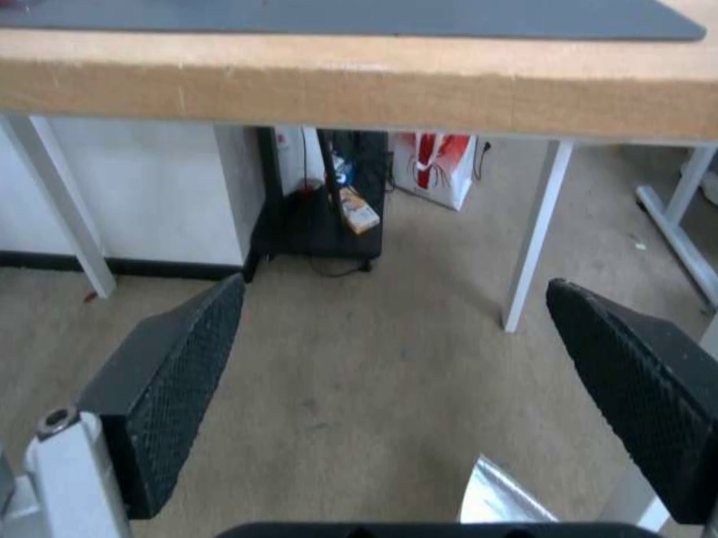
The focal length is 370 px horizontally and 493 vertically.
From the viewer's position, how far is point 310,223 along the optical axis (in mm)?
1228

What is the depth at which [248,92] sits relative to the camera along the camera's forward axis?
17.4 centimetres

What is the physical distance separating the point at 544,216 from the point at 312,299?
2.146 feet

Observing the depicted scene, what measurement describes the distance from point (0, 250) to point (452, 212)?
1.533 meters

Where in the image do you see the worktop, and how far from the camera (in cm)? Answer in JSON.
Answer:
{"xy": [361, 87], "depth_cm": 16.8}

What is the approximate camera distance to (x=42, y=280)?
46.43 inches

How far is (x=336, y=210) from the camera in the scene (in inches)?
45.77

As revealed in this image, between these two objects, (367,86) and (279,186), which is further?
(279,186)

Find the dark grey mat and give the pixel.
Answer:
[353,11]

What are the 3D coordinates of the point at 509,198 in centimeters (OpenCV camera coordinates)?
(60.0, -21.0, 145.9)

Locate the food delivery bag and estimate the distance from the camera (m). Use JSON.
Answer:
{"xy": [502, 498], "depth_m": 0.493}

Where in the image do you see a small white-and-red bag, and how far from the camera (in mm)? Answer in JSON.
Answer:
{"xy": [436, 166], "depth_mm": 1346}

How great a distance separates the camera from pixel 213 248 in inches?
43.86

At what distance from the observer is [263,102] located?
0.579 ft

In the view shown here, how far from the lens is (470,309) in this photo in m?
1.102

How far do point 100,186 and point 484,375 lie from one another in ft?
3.678

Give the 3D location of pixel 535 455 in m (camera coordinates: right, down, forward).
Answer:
(0.399, 0.317, 0.820)

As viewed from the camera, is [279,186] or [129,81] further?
[279,186]

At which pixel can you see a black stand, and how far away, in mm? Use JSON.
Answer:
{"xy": [323, 216], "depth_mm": 1251}

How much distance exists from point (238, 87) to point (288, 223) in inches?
42.11

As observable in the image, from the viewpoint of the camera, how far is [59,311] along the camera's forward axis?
110.1cm

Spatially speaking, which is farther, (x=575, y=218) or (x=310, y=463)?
(x=575, y=218)
